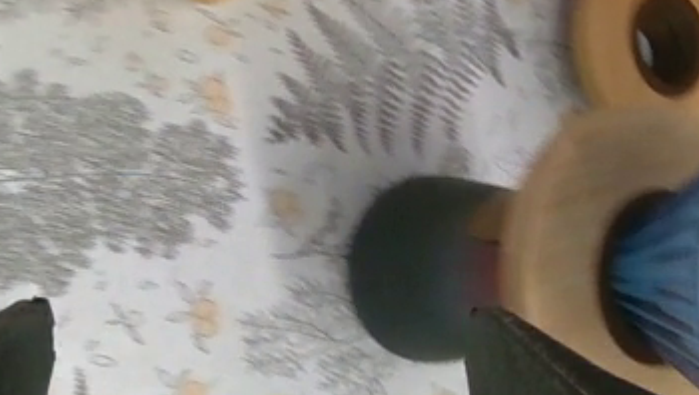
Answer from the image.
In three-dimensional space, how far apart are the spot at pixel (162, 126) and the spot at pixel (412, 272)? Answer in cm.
Approximately 12.3 cm
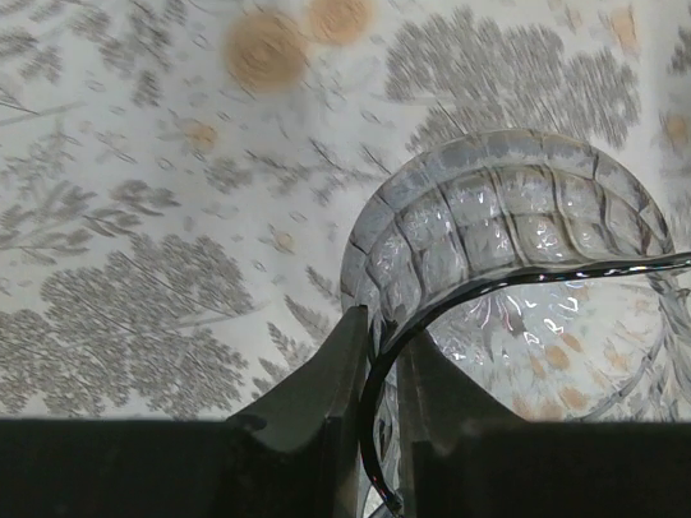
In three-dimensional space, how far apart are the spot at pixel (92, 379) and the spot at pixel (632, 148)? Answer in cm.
Approximately 31.3 cm
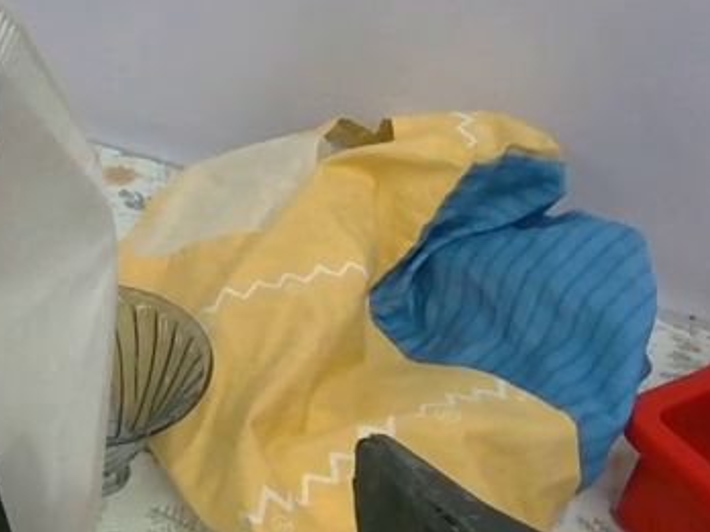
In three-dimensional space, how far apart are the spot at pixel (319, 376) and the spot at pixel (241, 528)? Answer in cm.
Approximately 9.2 cm
